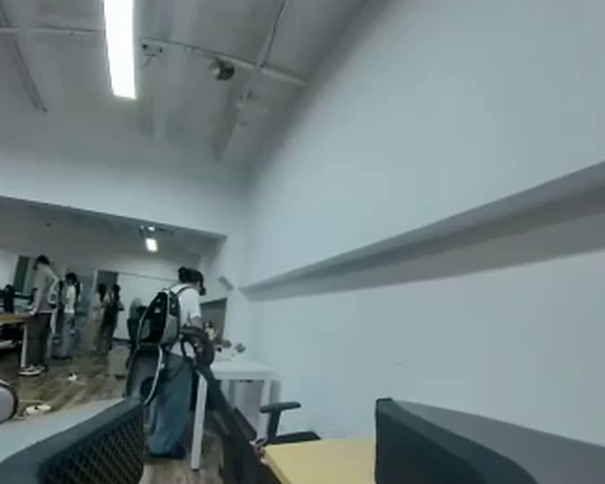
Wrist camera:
For the point at (322, 382) and the point at (365, 447), which is farther from the camera?
Answer:
The point at (322, 382).
What's the 3D distance the point at (365, 447) to the point at (388, 224) in meters? Round it.
Answer:
Approx. 0.8 m.
Distance between the point at (322, 382) and the point at (252, 324) please
(in meters) Round it.
Answer:
Approx. 1.5 m.
Say the depth of the point at (388, 224). (in meters) Round it.
Answer:
Approx. 1.2 m.
